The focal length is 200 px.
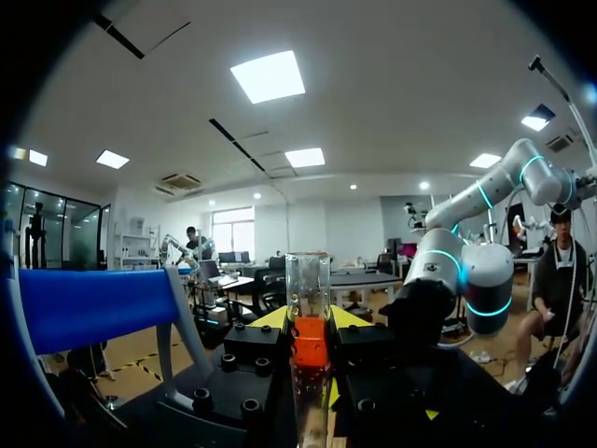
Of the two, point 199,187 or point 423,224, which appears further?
point 199,187

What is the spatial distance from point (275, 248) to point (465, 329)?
15.408ft

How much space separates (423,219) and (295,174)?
2611 mm

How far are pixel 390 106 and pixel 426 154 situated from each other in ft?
5.192

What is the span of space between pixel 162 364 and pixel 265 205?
5.460 m

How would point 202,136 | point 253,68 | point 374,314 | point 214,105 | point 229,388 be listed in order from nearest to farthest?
point 229,388 < point 253,68 < point 214,105 < point 202,136 < point 374,314

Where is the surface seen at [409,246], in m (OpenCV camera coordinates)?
(2.696, 0.346, 4.776)

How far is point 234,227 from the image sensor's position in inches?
216.82

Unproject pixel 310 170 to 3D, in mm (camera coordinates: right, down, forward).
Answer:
(35, -1238, 3734)

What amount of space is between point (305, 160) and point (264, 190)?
154.4 centimetres

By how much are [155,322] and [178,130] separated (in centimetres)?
271.0

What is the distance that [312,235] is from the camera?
5.259 metres

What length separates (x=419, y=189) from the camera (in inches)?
175.94

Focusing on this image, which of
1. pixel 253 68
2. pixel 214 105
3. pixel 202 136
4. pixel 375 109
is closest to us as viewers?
pixel 253 68

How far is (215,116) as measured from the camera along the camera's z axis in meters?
1.839

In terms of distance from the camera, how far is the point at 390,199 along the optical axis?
16.922 feet

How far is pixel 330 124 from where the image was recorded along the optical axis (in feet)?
7.471

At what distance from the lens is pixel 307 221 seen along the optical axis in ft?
17.464

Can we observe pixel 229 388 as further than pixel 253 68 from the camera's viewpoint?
No

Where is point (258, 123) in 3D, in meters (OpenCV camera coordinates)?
(-0.617, -1.375, 2.145)

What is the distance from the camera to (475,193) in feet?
1.444

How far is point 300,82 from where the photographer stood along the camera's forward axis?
4.837ft

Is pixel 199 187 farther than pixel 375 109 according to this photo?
Yes
